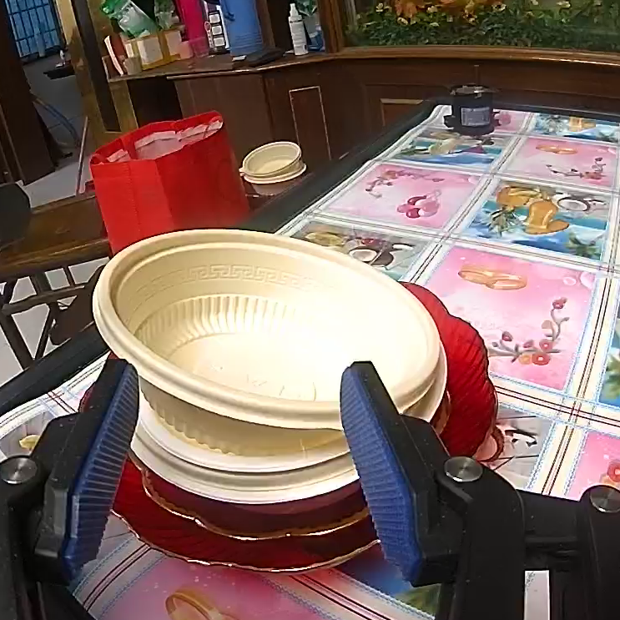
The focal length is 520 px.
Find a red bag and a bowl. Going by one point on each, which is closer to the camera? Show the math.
Red bag: at (168, 174), depth ≈ 69.1 cm
Bowl: at (243, 325), depth ≈ 26.8 cm
Comparison: 26.8 < 69.1
Answer: bowl
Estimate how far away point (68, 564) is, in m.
0.060
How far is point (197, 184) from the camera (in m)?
0.731
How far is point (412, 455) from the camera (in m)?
0.083
